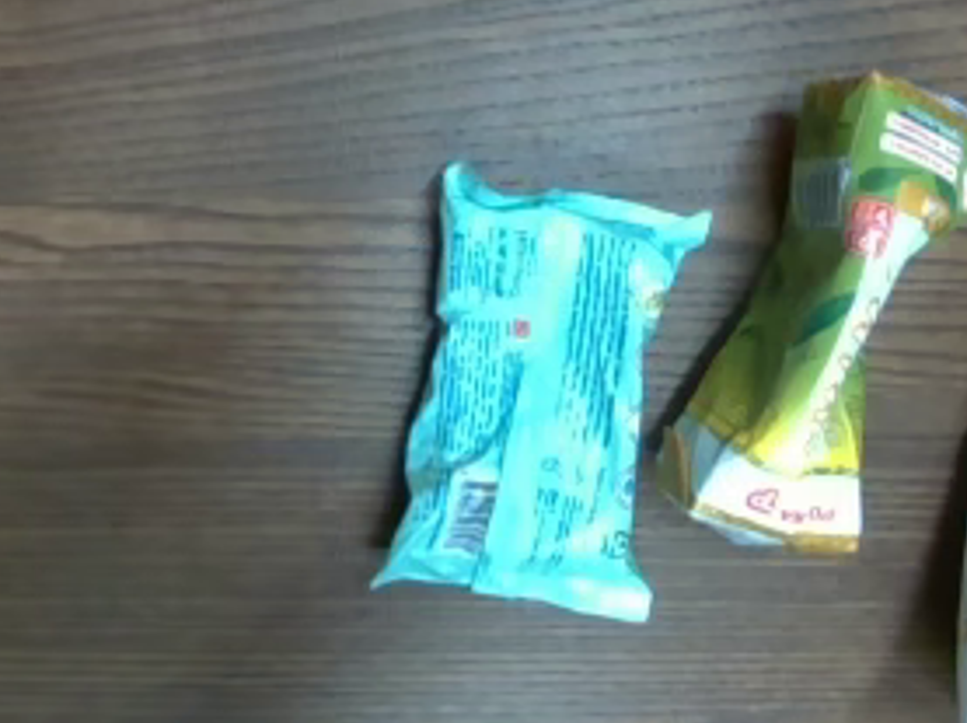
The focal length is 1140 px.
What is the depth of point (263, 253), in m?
0.35
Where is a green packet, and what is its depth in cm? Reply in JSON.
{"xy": [902, 162], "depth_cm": 29.6}
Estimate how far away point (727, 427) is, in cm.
31.3
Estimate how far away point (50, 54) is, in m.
0.34
